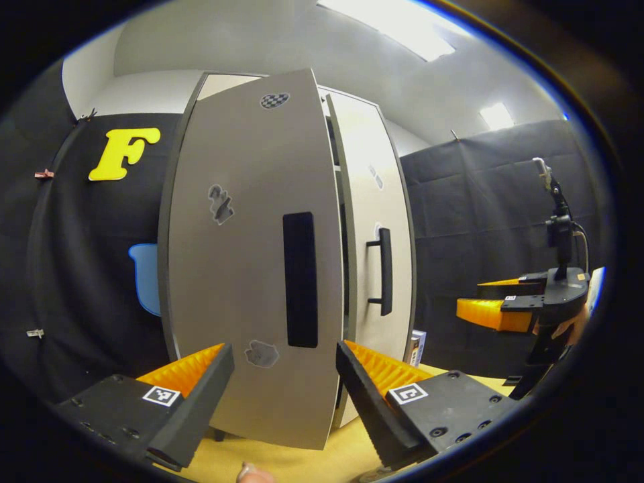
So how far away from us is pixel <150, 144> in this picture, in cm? 66.7 centimeters
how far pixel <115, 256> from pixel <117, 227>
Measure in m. 0.133 meters
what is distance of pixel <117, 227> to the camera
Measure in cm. 54.9 centimeters
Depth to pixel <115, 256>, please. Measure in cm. 53.3 centimeters
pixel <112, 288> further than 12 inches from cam yes
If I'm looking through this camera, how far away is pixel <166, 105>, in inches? 29.5 inches
